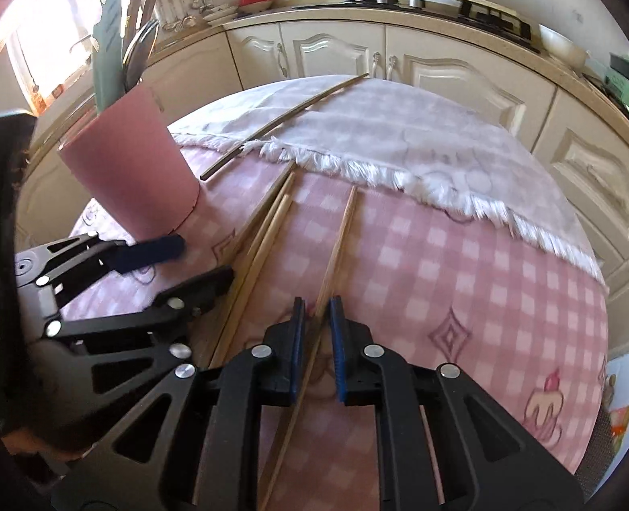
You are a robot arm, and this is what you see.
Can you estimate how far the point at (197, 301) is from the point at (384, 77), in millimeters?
Measured in 3D, the distance from the point at (384, 77) to the point at (197, 301) is 663 mm.
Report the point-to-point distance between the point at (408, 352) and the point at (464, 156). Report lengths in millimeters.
A string stretched from the point at (408, 352) to the point at (464, 156) would measure 163 mm.
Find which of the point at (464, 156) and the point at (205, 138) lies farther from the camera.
As for the point at (464, 156) and the point at (205, 138), the farther away is the point at (205, 138).
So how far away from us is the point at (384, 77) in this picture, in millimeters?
The camera is separated from the point at (384, 77) by 502 mm.
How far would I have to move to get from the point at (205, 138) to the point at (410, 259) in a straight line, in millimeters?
Straight-line distance, the point at (205, 138) to the point at (410, 259): 232 mm.
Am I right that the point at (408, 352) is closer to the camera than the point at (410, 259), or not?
yes
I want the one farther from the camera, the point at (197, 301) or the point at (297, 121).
Of the point at (197, 301) and the point at (297, 121), the one with the larger depth is the point at (297, 121).
